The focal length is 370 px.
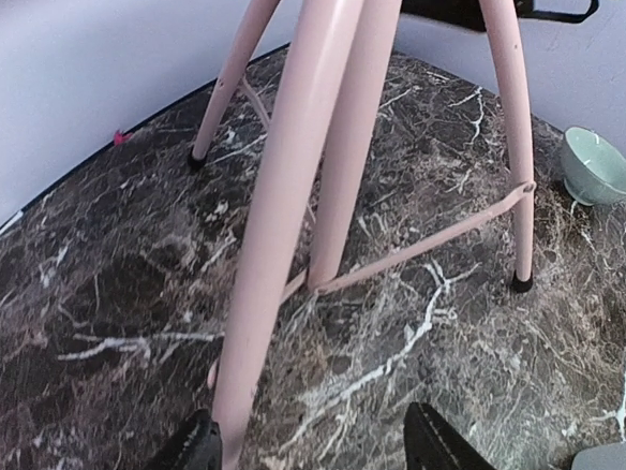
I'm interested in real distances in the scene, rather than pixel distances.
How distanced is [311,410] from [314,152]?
0.658 feet

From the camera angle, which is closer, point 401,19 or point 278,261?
point 278,261

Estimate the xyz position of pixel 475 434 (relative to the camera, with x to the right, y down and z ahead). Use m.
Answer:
(0.117, 0.143, 0.221)

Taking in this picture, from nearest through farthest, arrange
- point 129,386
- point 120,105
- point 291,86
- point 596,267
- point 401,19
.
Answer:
point 291,86
point 129,386
point 596,267
point 120,105
point 401,19

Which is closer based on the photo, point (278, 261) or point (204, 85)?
point (278, 261)

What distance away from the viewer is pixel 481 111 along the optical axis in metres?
0.480

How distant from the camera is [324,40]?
0.239ft

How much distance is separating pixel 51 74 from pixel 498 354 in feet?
1.614

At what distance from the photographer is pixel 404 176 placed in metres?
0.375

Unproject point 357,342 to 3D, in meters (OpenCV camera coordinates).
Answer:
(0.033, 0.079, 0.262)

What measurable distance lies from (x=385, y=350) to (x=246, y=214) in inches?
6.60

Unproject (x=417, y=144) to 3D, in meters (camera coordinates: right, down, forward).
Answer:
(0.123, -0.106, 0.411)

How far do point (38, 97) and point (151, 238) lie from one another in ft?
0.660

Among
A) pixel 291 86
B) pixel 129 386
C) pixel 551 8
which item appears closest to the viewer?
pixel 291 86

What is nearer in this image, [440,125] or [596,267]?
[596,267]

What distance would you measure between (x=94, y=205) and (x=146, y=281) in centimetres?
11.2

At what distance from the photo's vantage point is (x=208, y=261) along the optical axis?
0.293m

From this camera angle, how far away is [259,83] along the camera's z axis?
46.6cm

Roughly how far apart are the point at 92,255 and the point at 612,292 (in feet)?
1.702

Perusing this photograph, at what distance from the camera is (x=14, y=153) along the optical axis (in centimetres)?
29.1

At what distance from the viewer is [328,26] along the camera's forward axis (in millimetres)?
72

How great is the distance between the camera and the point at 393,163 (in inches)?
15.16

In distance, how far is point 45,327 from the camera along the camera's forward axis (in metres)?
0.237
